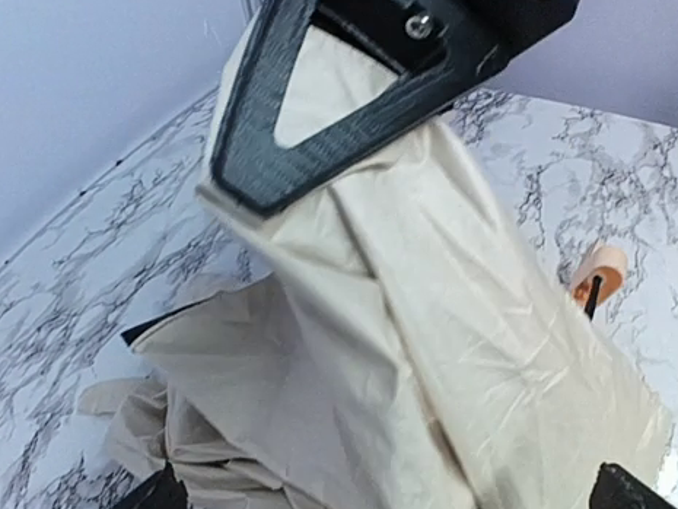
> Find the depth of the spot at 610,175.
about 17.4 in
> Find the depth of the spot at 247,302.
about 8.1 in
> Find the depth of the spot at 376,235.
about 4.5 in
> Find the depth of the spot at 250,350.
about 7.8 in
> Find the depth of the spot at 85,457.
about 12.1 in
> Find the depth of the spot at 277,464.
about 6.9 in
